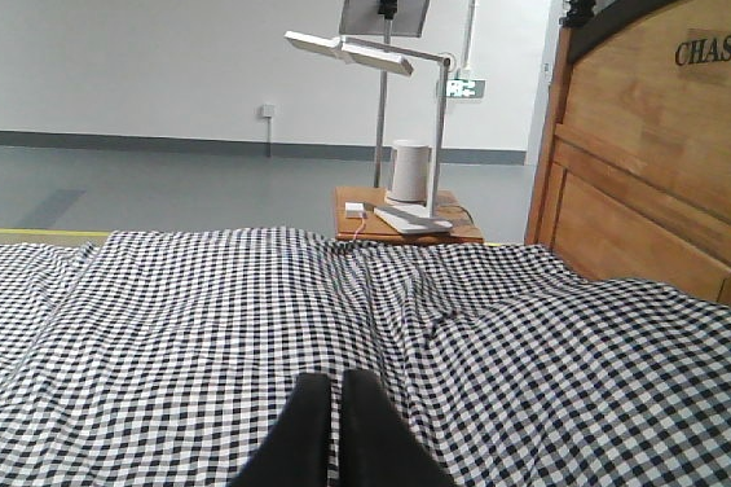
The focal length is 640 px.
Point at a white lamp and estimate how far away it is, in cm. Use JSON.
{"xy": [368, 53], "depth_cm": 143.9}
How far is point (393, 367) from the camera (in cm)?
97.1
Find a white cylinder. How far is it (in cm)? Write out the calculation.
Position in the image: (409, 169)
Edge pixels: (406, 202), (411, 142)
Size in pixels = √((411 − 406)² + (202 − 142)²) = 60 px
Real size ≈ 18.2 cm
Depth = focal length × real size ÷ size in pixels = 640 × 18.2 ÷ 60 = 194.1 cm
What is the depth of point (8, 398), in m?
0.87
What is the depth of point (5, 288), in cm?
134.8
